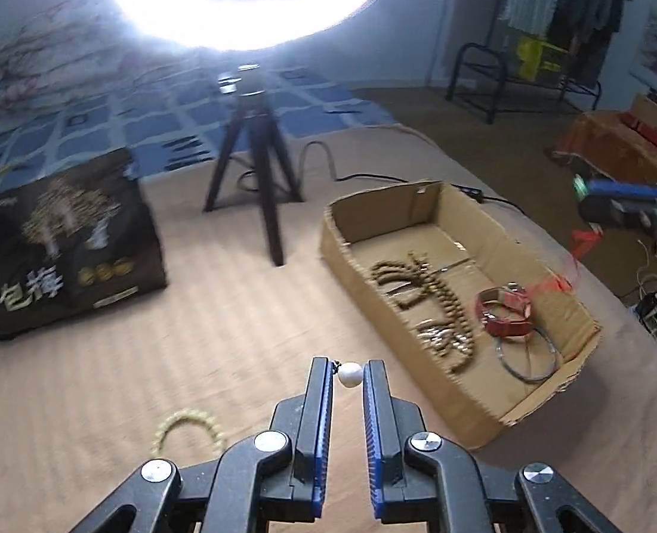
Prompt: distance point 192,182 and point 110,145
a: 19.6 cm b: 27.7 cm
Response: b

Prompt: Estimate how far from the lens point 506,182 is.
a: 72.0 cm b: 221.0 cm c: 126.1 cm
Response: c

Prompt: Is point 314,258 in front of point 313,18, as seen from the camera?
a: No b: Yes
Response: a

